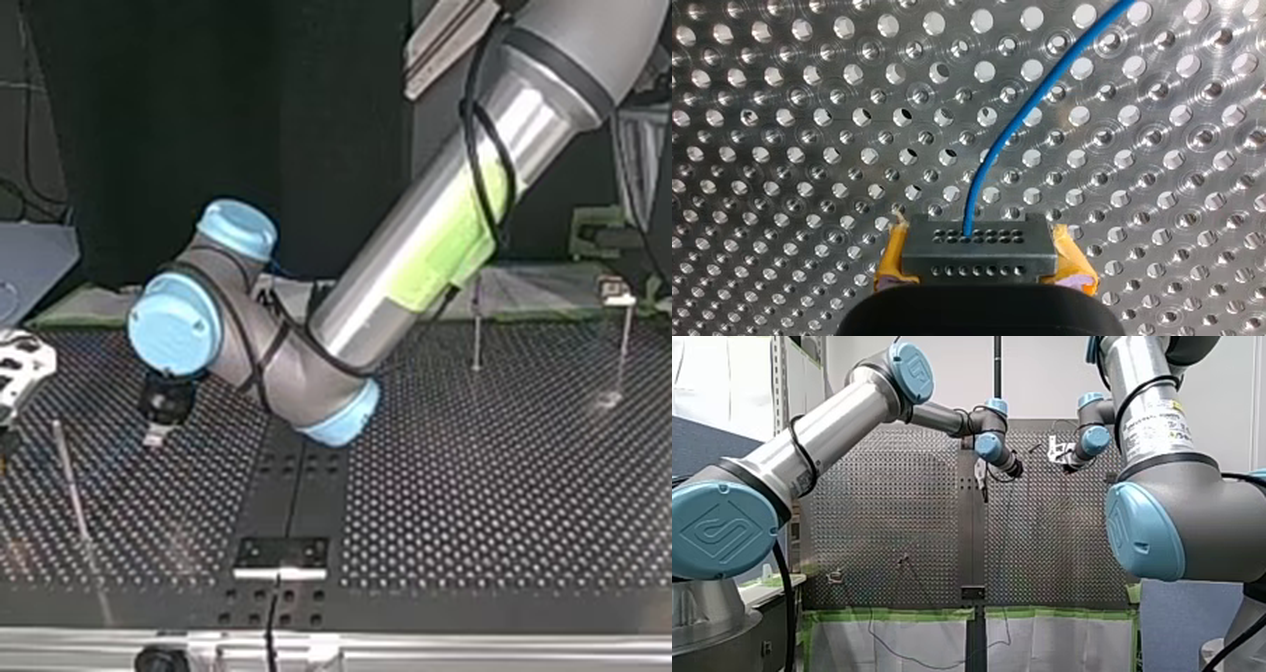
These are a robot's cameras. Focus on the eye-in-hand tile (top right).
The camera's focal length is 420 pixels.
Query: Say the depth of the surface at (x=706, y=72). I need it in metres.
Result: Around 0.204 metres
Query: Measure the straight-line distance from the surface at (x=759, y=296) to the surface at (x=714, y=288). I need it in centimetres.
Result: Around 3.2 centimetres
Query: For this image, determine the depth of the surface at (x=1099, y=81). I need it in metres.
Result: Around 0.173 metres
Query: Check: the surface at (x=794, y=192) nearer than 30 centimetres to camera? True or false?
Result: True
